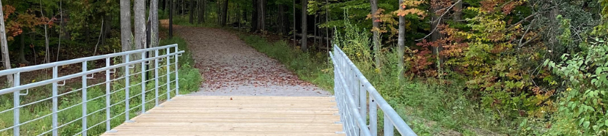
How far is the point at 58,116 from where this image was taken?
12.6 m

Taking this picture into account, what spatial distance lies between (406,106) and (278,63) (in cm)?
1189

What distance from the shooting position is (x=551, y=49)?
13.9m

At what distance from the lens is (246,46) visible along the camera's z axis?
3184 centimetres

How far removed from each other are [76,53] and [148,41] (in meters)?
13.4

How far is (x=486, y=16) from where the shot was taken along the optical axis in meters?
16.4

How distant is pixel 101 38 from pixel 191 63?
22.2 ft

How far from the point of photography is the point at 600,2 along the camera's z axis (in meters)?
9.35

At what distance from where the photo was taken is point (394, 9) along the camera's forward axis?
830 inches

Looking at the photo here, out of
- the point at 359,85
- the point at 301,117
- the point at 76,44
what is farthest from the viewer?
the point at 76,44

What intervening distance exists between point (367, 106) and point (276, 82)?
6469 mm

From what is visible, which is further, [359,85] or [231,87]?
[231,87]

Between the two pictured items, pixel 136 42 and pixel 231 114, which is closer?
pixel 231 114

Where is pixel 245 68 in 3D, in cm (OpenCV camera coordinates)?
(-193, 2, 2305)

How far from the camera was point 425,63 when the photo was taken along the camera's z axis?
18.2 meters

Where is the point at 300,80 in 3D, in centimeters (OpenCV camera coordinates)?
(-11, 35, 1911)

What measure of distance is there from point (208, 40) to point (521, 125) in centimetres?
2626

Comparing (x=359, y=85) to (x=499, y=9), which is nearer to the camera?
(x=359, y=85)

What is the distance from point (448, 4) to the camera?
1818cm

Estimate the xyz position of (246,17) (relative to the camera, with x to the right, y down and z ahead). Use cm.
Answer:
(-401, -354, 4900)

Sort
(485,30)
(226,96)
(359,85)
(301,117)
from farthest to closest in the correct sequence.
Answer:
(485,30)
(226,96)
(301,117)
(359,85)

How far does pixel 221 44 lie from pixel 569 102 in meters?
25.1

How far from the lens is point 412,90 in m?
14.4
